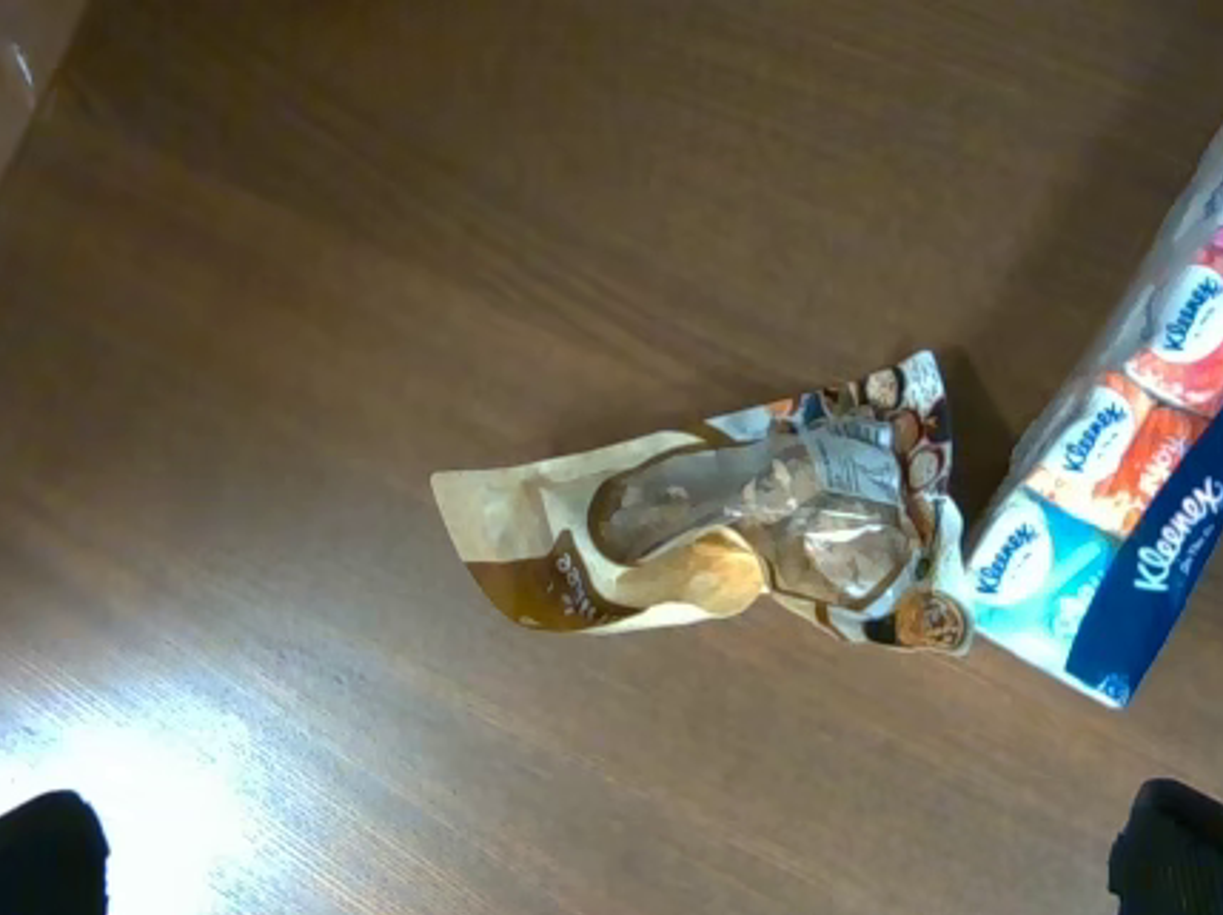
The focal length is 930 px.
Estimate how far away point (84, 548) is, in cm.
47.2
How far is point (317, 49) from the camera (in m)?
0.476
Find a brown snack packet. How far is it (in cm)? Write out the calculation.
Position in the image: (634, 537)
Opposite edges: (502, 611), (951, 499)
Size in pixels = √((951 − 502)² + (611 − 499)²) = 463 px
Real size ≈ 18.0 cm
Depth = focal length × real size ÷ size in pixels = 930 × 18.0 ÷ 463 = 36.2 cm
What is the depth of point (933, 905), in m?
0.383
